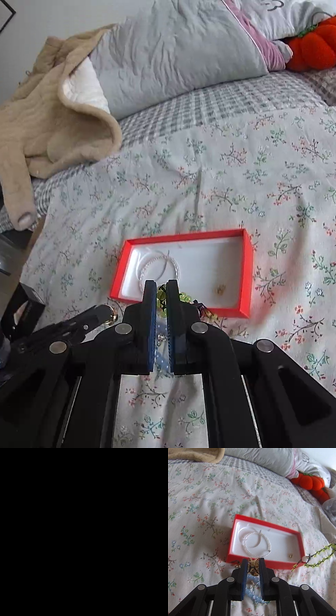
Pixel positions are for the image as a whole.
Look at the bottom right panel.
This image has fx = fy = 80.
[INFO] measured depth of point x=266, y=517: 0.306 m
[INFO] point x=243, y=540 observed depth: 0.199 m
[INFO] proximity winner point x=257, y=469 vs point x=316, y=491: point x=257, y=469
[INFO] which farther point x=234, y=495 vs point x=206, y=570: point x=234, y=495
